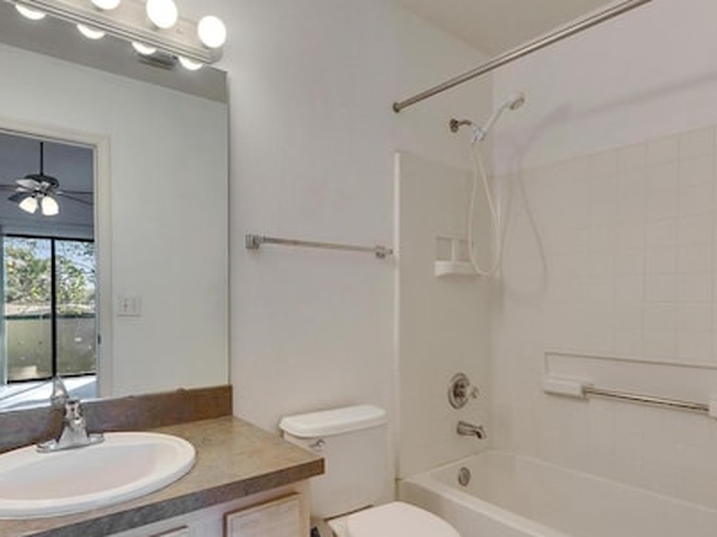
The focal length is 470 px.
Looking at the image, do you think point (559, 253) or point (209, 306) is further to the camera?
point (559, 253)

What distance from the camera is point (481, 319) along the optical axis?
8.04 feet

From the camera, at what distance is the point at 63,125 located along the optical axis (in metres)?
1.32

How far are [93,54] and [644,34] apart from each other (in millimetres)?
2161

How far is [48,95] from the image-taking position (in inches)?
51.1

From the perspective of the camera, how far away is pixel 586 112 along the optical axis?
2.26 m

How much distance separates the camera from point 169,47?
4.84 ft

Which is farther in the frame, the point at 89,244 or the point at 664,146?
the point at 664,146

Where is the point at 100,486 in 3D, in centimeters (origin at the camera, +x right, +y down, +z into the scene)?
(-63, 53, 109)

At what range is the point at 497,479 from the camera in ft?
7.61

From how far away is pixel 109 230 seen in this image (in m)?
1.37

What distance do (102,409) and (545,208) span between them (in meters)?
2.09

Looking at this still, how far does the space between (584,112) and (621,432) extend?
57.6 inches

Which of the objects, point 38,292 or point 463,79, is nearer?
point 38,292

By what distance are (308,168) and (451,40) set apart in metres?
1.12

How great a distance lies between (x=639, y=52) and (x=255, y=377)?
212 centimetres

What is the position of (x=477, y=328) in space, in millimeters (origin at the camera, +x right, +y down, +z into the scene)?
(613, 316, 2427)

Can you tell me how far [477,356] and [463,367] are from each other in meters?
0.13

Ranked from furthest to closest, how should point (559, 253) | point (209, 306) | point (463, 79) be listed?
point (559, 253) > point (463, 79) > point (209, 306)

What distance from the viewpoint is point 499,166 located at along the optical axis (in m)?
2.56

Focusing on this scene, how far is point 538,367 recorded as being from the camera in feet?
7.64

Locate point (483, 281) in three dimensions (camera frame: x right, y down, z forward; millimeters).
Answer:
(650, 78, 2479)

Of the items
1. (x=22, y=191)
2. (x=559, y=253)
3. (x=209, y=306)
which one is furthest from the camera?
(x=559, y=253)
